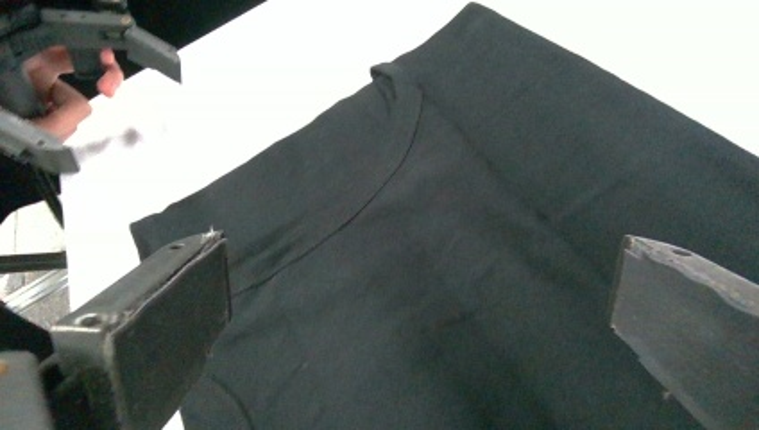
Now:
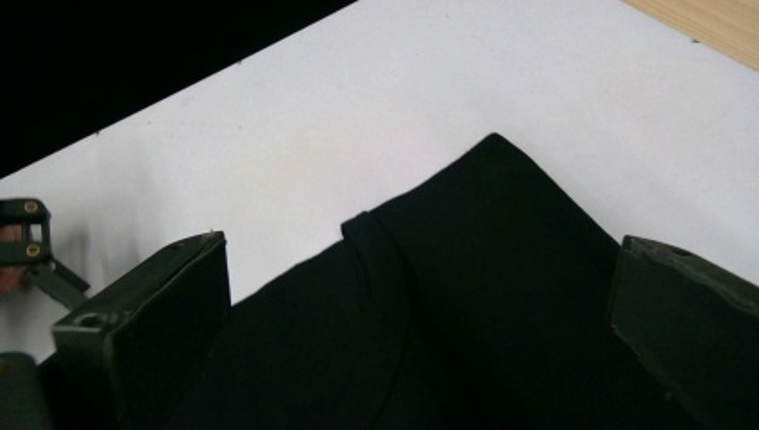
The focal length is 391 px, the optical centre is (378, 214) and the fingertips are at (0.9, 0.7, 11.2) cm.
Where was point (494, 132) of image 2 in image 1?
[472, 1]
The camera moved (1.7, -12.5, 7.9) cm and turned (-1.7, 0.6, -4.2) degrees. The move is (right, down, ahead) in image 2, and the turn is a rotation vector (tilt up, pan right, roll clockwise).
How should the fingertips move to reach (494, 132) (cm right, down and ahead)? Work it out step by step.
Same point in image 1: (472, 1)
Lens distortion: small
Corrected for the turn = (472, 1) rotated by (1.7, -0.6, 4.2) degrees = (485, -6)
Parallax in y = -6 - 132 = -138 px
Pixels from centre = -6 - 214 = -220 px
Depth = (focal length * move down - pixels from centre * move ahead) / parallax = (391 * (-12.5) - (-220) * 7.9) / (-138) = (-4887.5 - (-1738)) / (-138) = -3149.5 / (-138) = 22.8 cm
Right of the camera = (x - centre x) * depth / focal length = (494 - 378) * 22.8 / 391 = 6.8 cm
Down from the camera = (y - centre y) * depth / focal length = (132 - 214) * 22.8 / 391 = -4.8 cm
Offset = (right, down, depth) - fingertips = (6.8, -4.8, 22.8) - (0.9, 0.7, 11.2) = (5.9, -5.5, 11.6) cm
Between the fingers? no
